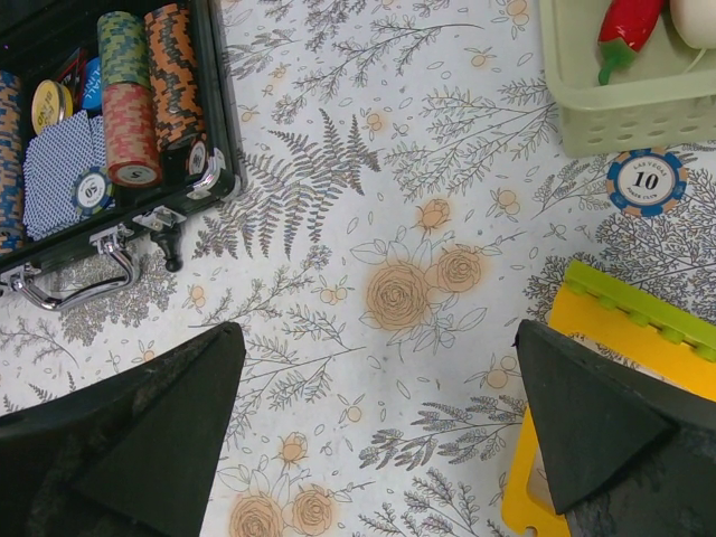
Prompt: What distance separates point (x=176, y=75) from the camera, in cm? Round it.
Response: 36

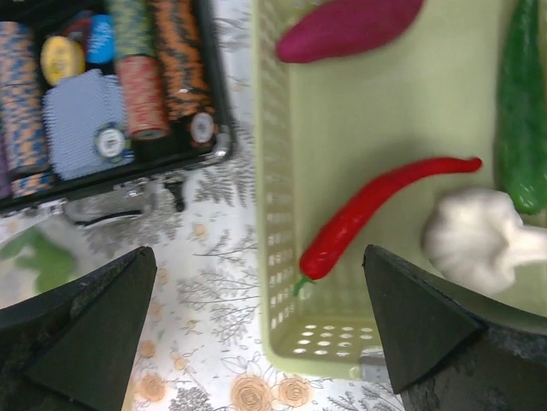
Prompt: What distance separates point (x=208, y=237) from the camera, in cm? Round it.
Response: 35

